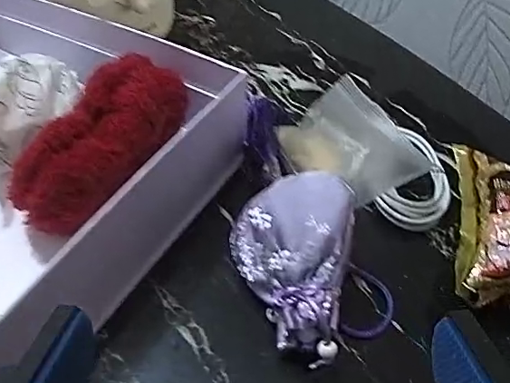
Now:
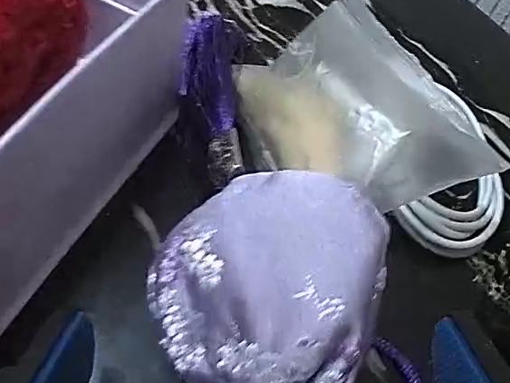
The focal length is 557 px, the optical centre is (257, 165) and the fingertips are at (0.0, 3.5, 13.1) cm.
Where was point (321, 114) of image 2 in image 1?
[327, 149]
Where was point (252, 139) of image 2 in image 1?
[286, 164]
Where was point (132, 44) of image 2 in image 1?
[216, 115]
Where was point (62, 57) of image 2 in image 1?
[178, 121]
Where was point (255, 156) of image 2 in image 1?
[288, 171]
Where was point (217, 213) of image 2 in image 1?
[267, 195]
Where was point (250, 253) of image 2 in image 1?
[284, 210]
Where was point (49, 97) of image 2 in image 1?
[174, 141]
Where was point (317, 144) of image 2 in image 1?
[324, 165]
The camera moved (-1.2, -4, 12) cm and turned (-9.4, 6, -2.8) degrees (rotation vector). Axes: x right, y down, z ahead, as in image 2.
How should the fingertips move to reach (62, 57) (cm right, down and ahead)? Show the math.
In image 1: (178, 121)
Lens distortion: too large to triangulate
Estimated depth ≈ 14.6 cm
Right of the camera ≈ -5.4 cm
Down from the camera ≈ -3.0 cm
From the fingertips = (right, down, depth) - fingertips = (-5.4, -3.0, 14.6) - (0.0, 3.5, 13.1) = (-5.4, -6.5, 1.5) cm
Between the fingers? no
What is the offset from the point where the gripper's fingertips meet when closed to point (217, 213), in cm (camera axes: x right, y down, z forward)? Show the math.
In image 1: (267, 195)
Lens distortion: small
Without the rotation = (267, 195) rotated by (9.4, -6, 2.8) degrees = (209, 102)
Parallax in y = 102 - 213 = -111 px
Pixels from centre = 102 - 165 = -63 px
Depth = (focal length · move down - pixels from centre · move ahead) / parallax = (557 · (-4) - (-63) · 12) / (-111) = (-2228 - (-756)) / (-111) = -1472 / (-111) = 13.3 cm
Right of the camera = (x - centre x) · depth / focal length = (217 - 257) · 13.3 / 557 = -1.0 cm
Down from the camera = (y - centre y) · depth / focal length = (213 - 165) · 13.3 / 557 = 1.1 cm
From the fingertips = (right, down, depth) - fingertips = (-1.0, 1.1, 13.3) - (0.0, 3.5, 13.1) = (-1.0, -2.4, 0.2) cm
Between the fingers? no
